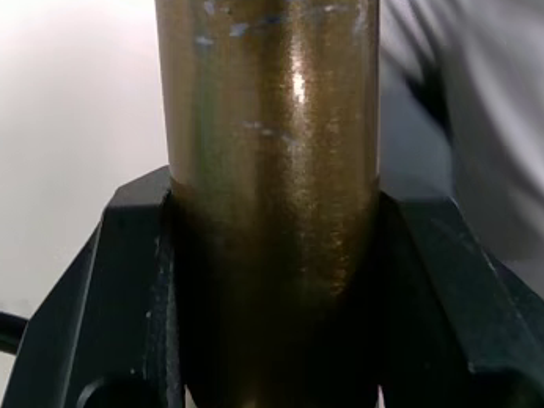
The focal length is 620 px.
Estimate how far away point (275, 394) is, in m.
0.07
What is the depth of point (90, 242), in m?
0.07
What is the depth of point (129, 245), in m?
0.07
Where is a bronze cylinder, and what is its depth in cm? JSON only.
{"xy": [264, 2], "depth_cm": 6.5}
